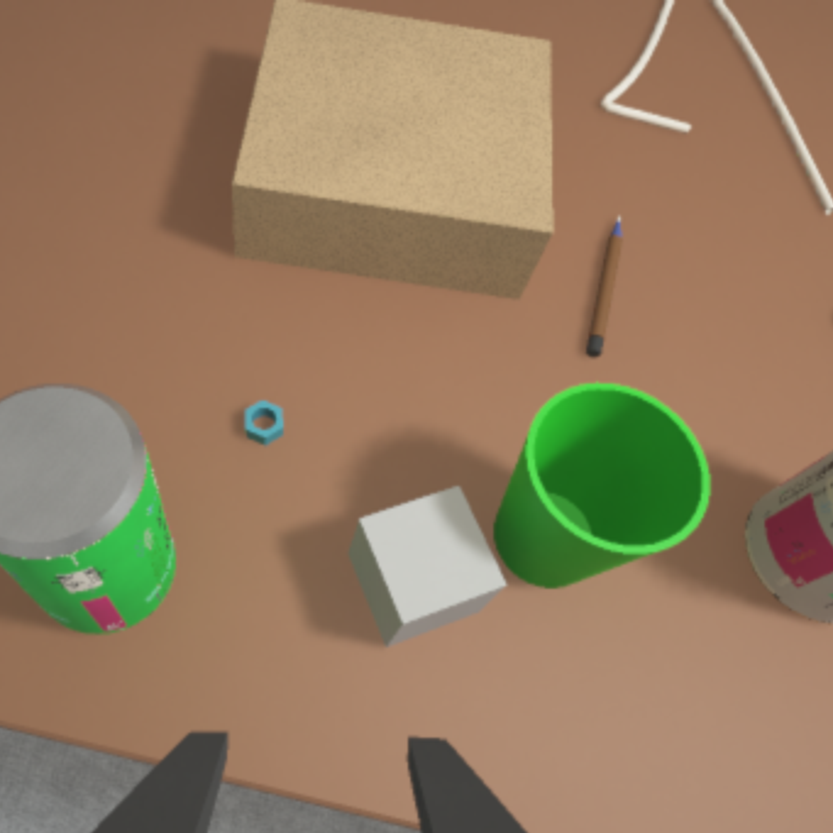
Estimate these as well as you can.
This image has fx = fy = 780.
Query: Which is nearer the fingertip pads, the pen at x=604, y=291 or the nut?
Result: The nut
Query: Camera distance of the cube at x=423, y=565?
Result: Approximately 33.8 cm
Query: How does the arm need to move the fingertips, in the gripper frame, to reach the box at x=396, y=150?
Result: Right by 3.9 cm, up by 18.2 cm, forward by 33.1 cm
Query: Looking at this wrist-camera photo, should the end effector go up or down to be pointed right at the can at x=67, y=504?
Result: Up
